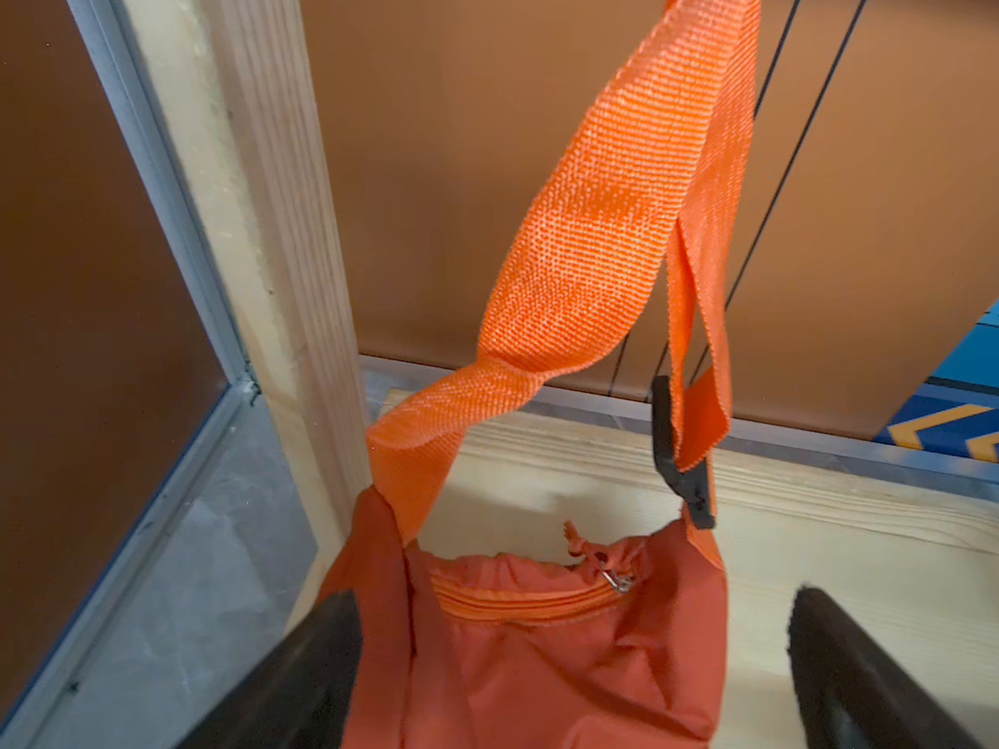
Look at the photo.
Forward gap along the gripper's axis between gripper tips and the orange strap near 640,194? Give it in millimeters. around 49 mm
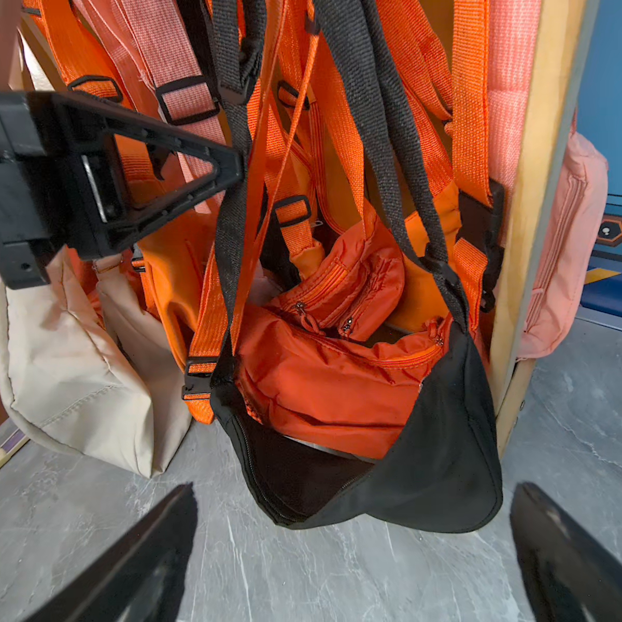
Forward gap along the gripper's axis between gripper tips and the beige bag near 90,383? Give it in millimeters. around 226 mm
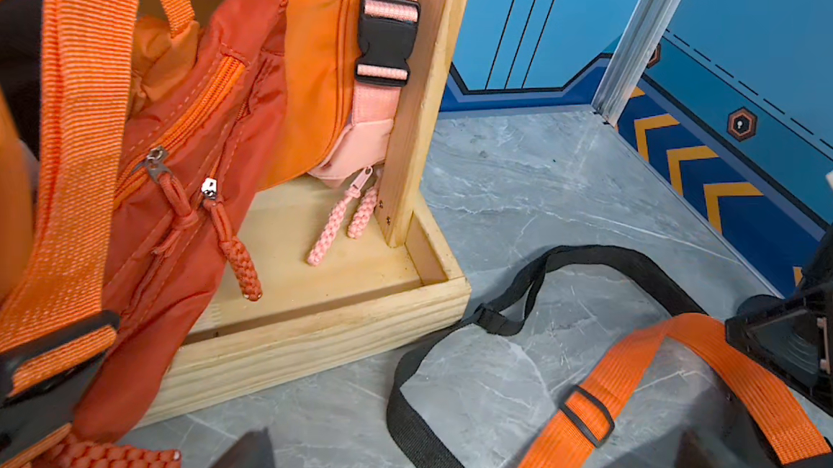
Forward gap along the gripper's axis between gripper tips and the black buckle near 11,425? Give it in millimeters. around 47 mm
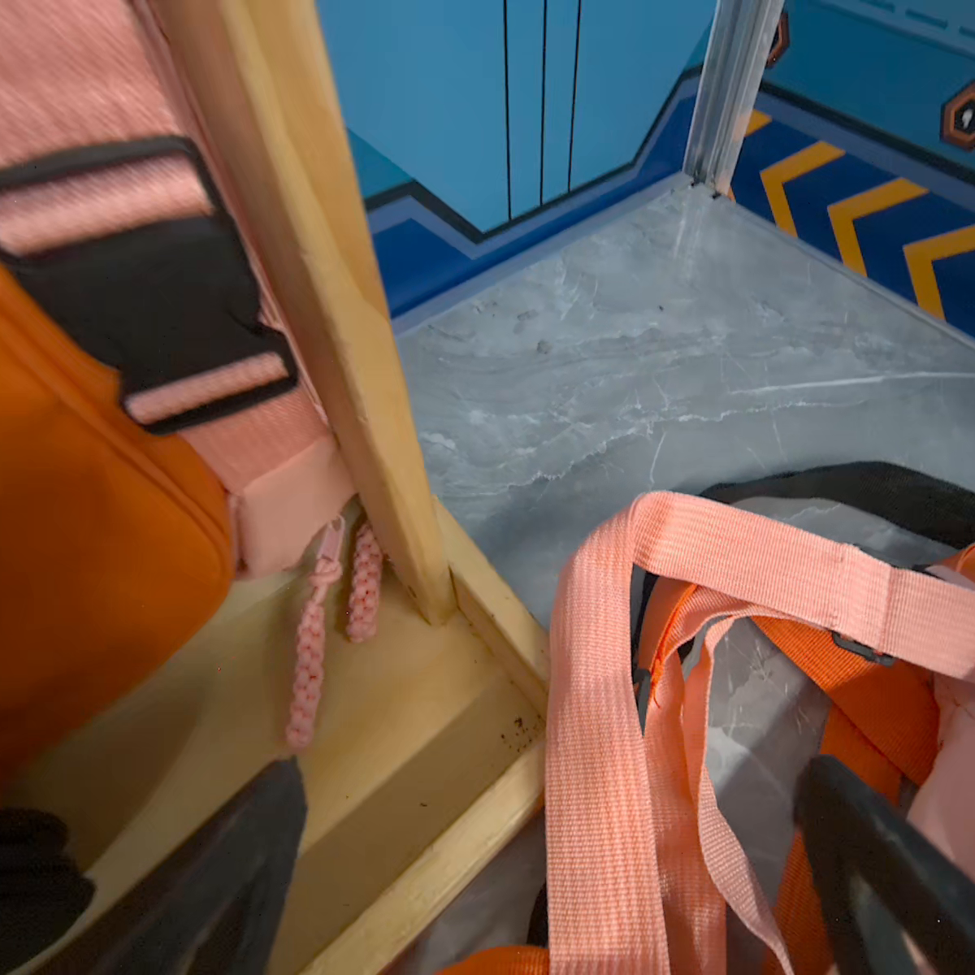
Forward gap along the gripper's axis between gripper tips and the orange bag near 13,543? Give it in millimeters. around 58 mm
